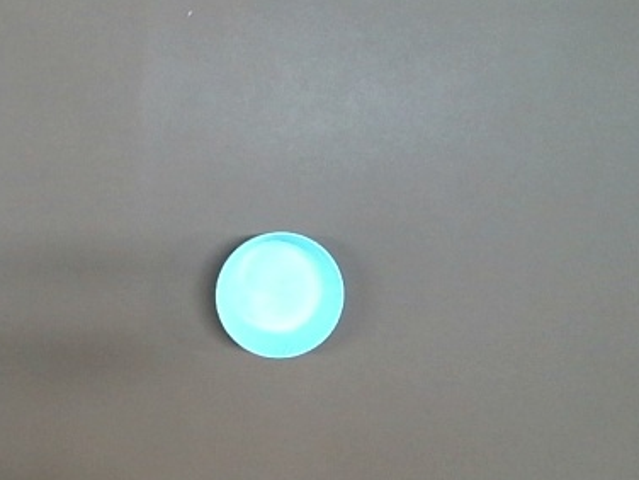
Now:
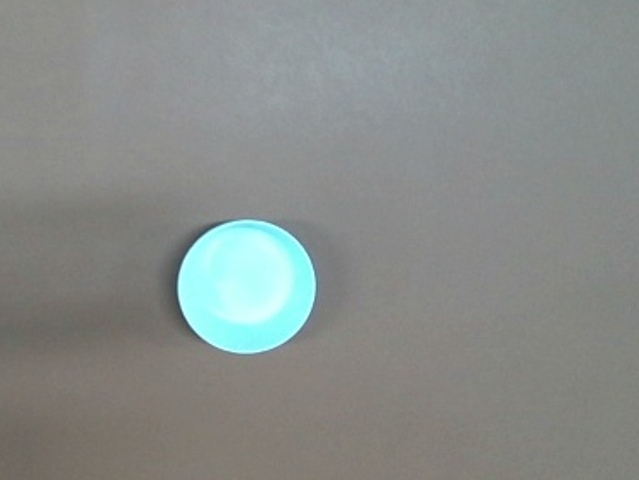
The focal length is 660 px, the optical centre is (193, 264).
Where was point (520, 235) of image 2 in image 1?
[534, 263]
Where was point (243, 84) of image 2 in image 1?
[286, 108]
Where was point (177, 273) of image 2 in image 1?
[215, 280]
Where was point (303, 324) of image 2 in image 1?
[330, 333]
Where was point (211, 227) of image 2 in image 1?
[248, 238]
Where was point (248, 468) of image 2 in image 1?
[268, 473]
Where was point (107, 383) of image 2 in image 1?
[139, 382]
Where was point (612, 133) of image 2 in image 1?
[621, 173]
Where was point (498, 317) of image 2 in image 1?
[511, 339]
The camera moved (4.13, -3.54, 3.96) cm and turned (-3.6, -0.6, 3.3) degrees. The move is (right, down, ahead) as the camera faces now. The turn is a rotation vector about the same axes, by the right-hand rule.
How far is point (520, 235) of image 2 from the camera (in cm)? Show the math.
Match in image 1: (534, 263)
Lens distortion: small
Without the rotation = (534, 263) rotated by (3.6, 0.6, -3.3) degrees = (542, 201)
Shift in y = 201 - 235 = -34 px
Pixels from centre = 201 - 264 = -63 px
Depth = (focal length * move down - pixels from centre * move ahead) / shift = (660 * (-3.54) - (-63) * 3.96) / (-34) = (-2336.4 - (-249.48)) / (-34) = -2086.92 / (-34) = 61.4 cm
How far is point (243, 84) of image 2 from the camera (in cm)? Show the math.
Match in image 1: (286, 108)
Lens distortion: small
Without the rotation = (286, 108) rotated by (3.6, 0.6, -3.3) degrees = (284, 58)
Shift in x = 284 - 243 = 41 px
Pixels from centre = 284 - 193 = 91 px
Depth = (focal length * move right - pixels from centre * move ahead) / shift = (660 * 4.13 - 91 * 3.96) / 41 = (2725.8 - 360.36) / 41 = 2365.44 / 41 = 57.7 cm
